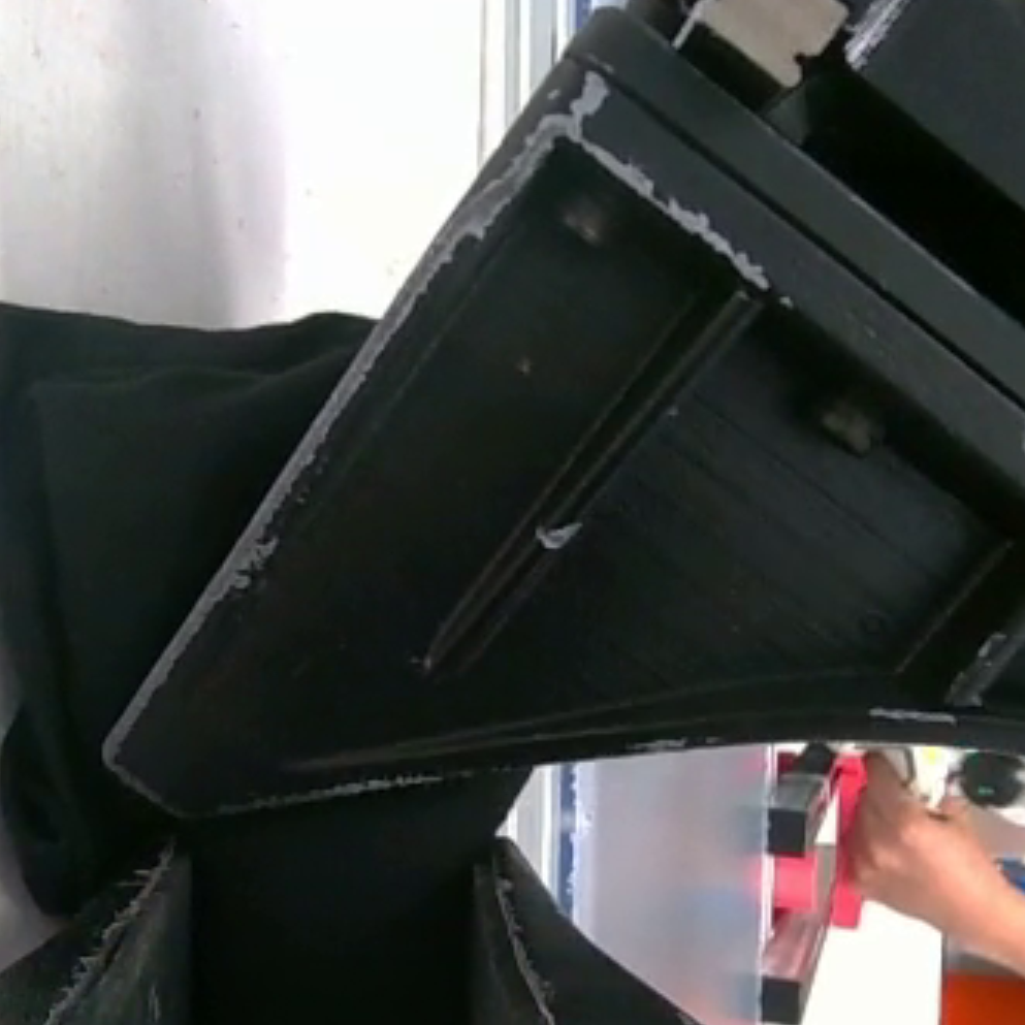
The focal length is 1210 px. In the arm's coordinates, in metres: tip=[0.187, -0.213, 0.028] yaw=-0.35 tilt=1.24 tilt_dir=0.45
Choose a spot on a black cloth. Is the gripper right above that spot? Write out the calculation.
Black cloth: pixel (131, 444)
Spot straight below the gripper: (337, 856)
Error right in the image ≈ -0.021 m
Error up in the image ≈ 0.049 m
Image right, in the arm's axes = (cos(yaw), sin(yaw)) = (cos(-0.35), sin(-0.35)) = (0.939, -0.343)
Image up, in the arm's axes = (-sin(yaw), cos(yaw)) = (0.343, 0.939)
Move = error right * image right + error up * image up = -0.021 * (0.939, -0.343) + 0.049 * (0.343, 0.939) = (-0.003, 0.053) m
New position = tip + move = (0.187, -0.213) + (-0.003, 0.053) = (0.184, -0.160) m
Distance to move = sqrt((-0.003)^2 + 0.053^2) = 0.053 m
Lined up (within 0.02 m)? 0.053 >= 0.02, so no
